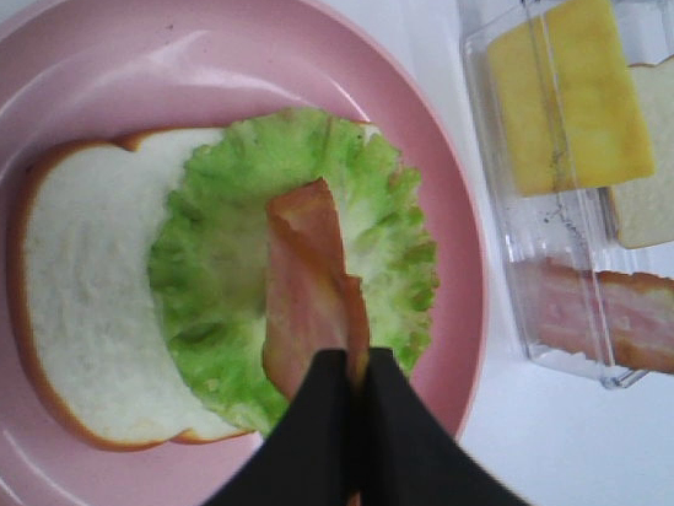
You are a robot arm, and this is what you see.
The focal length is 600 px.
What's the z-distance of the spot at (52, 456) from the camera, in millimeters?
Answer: 186 mm
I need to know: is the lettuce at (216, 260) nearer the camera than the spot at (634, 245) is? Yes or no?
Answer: yes
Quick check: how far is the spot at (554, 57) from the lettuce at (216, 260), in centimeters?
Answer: 17.6 cm
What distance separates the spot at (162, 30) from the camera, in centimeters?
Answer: 20.3 cm
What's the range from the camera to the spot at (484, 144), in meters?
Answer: 0.311 m
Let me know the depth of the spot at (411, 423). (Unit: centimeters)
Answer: 8.9 cm
